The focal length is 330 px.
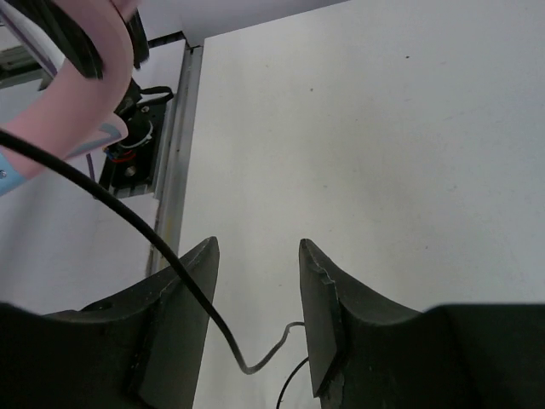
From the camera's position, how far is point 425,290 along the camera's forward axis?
34.2 cm

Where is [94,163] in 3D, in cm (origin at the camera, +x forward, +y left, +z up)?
(58.5, 31.4, 8.2)

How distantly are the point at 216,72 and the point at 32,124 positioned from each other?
1.751ft

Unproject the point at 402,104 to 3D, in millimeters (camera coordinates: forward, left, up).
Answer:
(487, -190, 155)

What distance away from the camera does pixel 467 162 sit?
1.347 feet

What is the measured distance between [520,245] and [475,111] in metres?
0.20

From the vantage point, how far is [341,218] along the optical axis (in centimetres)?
41.0

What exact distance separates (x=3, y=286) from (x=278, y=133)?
464 millimetres

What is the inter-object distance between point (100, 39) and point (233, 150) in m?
0.42

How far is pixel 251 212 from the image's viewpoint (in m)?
0.45

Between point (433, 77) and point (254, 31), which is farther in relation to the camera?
point (254, 31)

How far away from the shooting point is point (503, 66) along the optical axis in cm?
47.9

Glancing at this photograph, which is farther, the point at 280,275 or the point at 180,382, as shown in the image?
the point at 280,275

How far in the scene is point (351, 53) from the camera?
57.9cm

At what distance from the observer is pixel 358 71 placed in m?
0.55

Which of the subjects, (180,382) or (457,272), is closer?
(180,382)

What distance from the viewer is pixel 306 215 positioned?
42.5 cm

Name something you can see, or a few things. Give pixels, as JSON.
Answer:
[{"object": "thin black cord", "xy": [128, 213]}]
